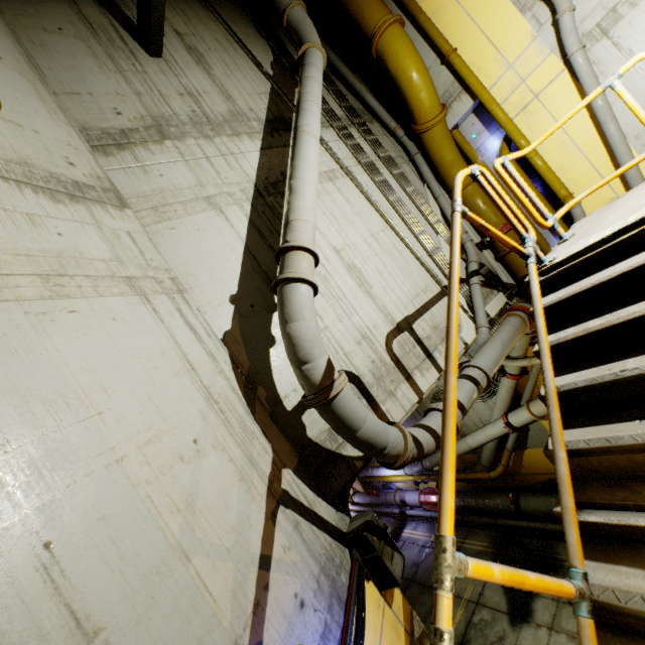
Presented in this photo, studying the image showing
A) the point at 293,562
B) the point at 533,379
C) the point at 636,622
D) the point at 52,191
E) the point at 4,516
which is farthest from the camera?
the point at 533,379

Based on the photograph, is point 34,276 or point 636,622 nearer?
point 636,622

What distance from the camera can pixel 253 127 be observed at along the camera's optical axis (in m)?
7.00

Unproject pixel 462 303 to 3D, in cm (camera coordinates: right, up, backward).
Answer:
(337, 45, -780)

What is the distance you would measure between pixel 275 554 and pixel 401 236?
6715mm

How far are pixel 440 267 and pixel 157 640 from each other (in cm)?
791

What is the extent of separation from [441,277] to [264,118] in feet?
18.3

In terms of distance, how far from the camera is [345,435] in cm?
411

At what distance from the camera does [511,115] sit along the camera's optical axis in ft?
25.9

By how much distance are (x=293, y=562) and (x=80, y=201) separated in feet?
16.4

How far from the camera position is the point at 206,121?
6410 mm

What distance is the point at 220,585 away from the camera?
2.71 m

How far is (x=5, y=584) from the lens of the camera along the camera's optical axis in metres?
1.80

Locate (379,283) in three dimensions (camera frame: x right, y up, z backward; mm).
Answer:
(1211, 825, -6859)

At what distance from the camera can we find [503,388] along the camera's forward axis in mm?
10398

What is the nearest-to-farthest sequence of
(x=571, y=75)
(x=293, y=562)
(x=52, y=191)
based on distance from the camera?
1. (x=293, y=562)
2. (x=52, y=191)
3. (x=571, y=75)

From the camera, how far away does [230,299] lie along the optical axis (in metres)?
5.08

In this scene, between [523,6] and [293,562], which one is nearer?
[293,562]

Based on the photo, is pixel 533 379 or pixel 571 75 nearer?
pixel 571 75

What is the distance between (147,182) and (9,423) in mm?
4274

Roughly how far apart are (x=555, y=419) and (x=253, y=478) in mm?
3017

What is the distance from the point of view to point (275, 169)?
22.3 feet

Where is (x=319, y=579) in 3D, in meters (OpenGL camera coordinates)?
(-0.03, -2.85, -3.57)
